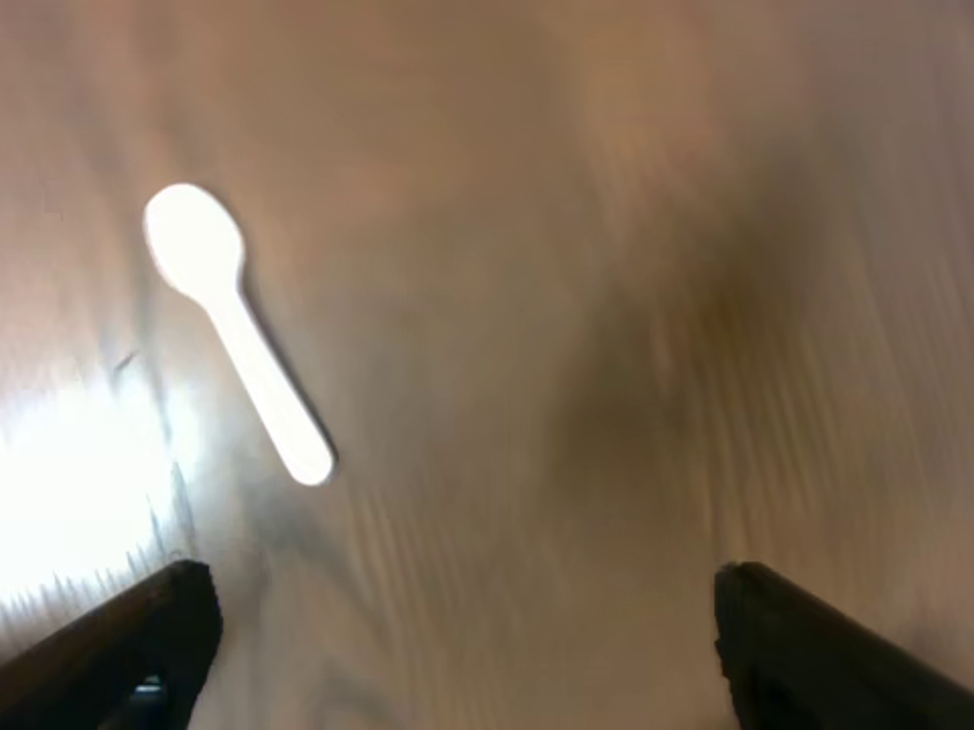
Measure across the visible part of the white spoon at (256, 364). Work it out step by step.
Physical size ≈ 16.6 cm
Endpoints: (167, 187), (315, 482)
Size in pixels = sqrt((315 - 167)^2 + (482 - 187)^2) = 330 px
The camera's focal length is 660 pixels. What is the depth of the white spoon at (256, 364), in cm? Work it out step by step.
Depth = focal length * physical size / size in pixels = 660 * 16.6 / 330 = 33.2 cm
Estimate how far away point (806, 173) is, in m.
0.37
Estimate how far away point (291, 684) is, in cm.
33.2
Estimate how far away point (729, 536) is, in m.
0.36
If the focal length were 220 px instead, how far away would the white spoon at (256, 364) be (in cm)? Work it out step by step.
Depth = focal length * physical size / size in pixels = 220 * 16.6 / 330 = 11.1 cm
